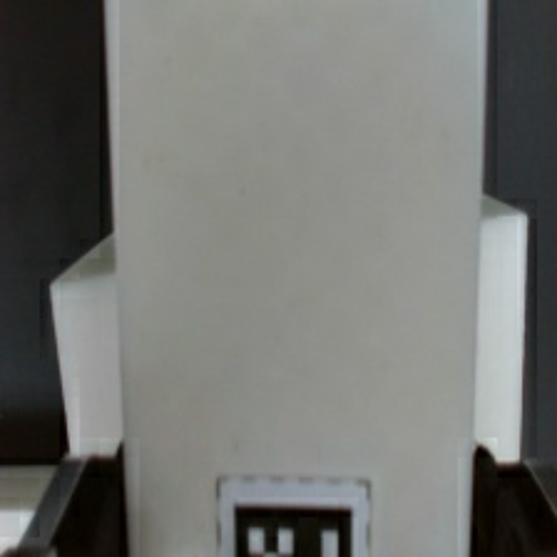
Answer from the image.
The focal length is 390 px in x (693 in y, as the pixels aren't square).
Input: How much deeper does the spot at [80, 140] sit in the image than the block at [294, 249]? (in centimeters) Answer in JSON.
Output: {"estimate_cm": 15.9}
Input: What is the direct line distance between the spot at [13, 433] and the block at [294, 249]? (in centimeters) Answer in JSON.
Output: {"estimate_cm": 25.5}
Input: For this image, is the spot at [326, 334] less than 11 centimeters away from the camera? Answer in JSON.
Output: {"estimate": true}
